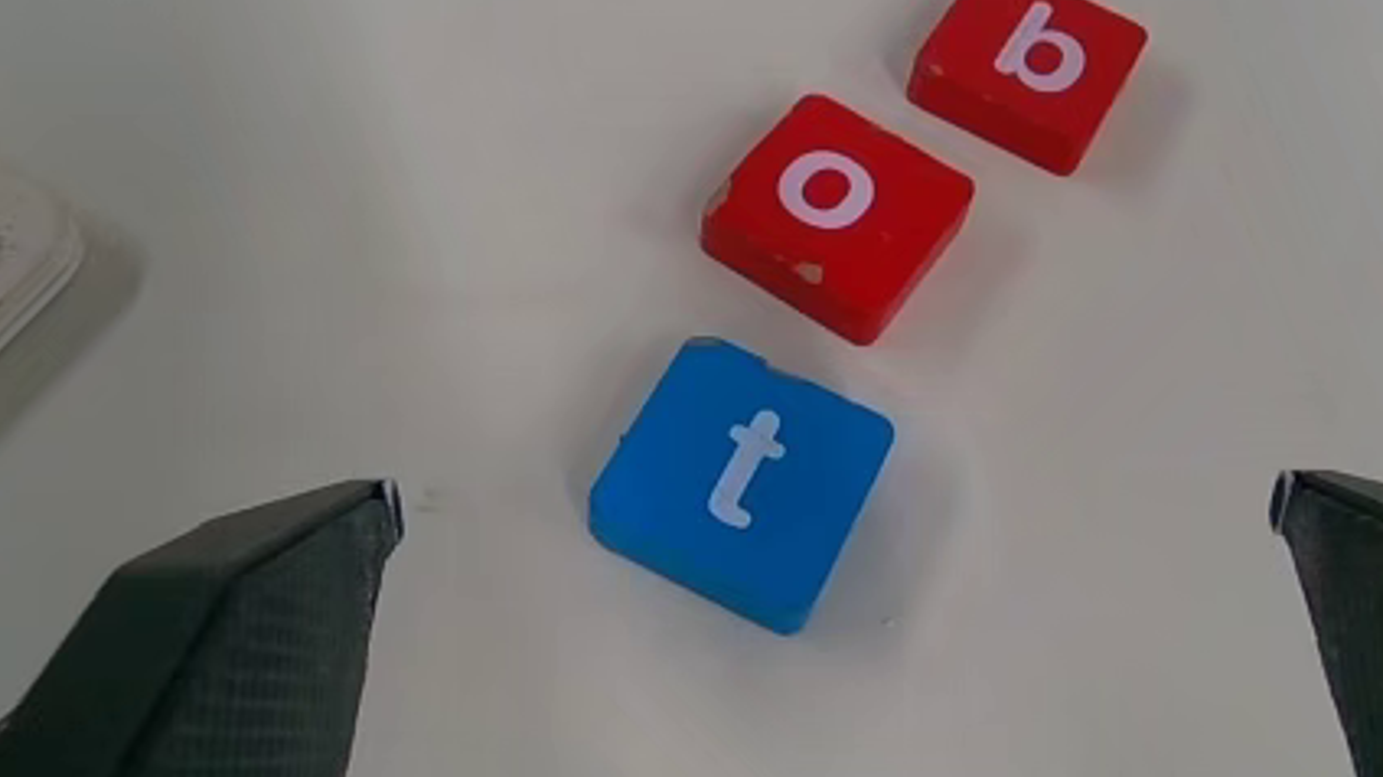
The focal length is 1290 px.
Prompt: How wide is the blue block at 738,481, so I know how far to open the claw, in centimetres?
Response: 3.1 centimetres

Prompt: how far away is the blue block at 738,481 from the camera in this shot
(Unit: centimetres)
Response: 16.5 centimetres

